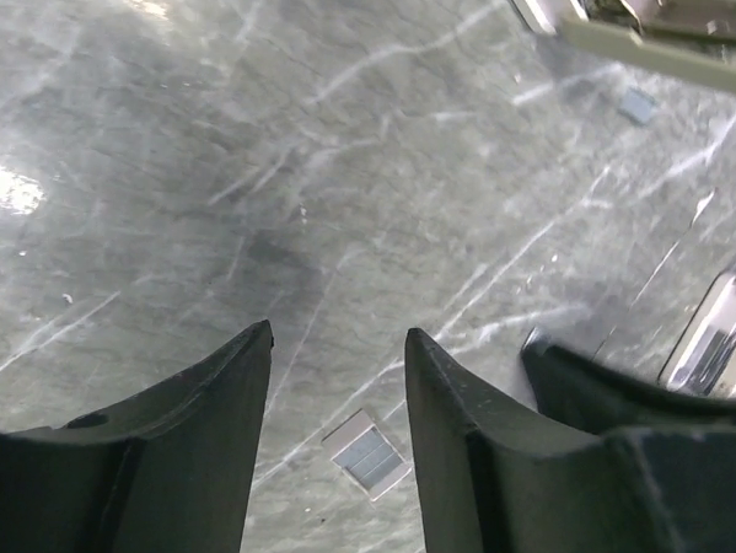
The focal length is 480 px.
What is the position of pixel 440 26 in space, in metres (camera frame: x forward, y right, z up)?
(0.201, 0.030, 0.104)

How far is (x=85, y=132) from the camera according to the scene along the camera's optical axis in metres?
0.159

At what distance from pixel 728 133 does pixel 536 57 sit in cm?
18.2

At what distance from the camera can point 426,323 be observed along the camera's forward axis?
26.4 centimetres

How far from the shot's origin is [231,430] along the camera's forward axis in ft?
0.334

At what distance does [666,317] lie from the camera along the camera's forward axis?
14.84 inches

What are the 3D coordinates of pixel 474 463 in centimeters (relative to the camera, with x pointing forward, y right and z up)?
(6.3, 1.4, -2.5)

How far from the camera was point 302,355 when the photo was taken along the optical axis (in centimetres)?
23.6

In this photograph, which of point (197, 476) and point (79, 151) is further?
point (79, 151)

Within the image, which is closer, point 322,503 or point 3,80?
point 3,80

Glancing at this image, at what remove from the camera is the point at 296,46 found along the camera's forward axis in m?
0.179

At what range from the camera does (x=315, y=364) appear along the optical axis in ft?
0.792

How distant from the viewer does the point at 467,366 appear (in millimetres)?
294

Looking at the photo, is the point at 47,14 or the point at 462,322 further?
the point at 462,322

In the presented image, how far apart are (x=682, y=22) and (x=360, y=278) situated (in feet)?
0.533

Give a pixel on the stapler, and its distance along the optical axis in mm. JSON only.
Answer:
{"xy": [654, 48], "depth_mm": 179}

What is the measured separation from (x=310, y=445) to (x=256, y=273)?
11.0cm

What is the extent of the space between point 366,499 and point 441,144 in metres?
0.219
